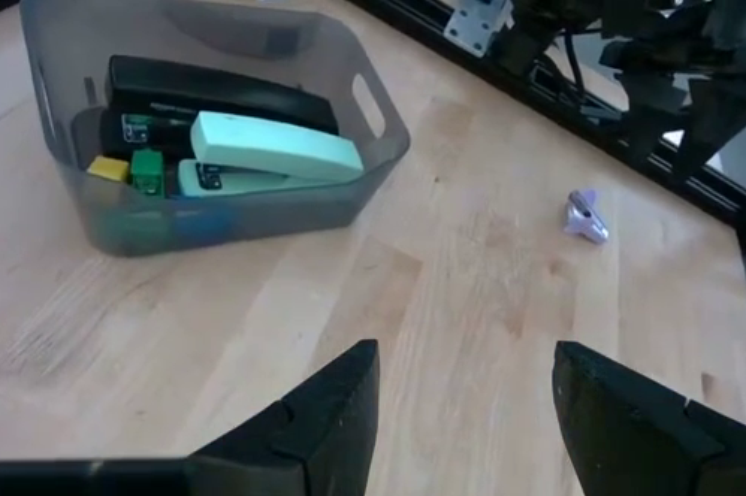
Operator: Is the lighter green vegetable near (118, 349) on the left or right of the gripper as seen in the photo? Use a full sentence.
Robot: I can't tell, because I don't see any lighter green vegetable.
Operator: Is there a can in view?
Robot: Nope
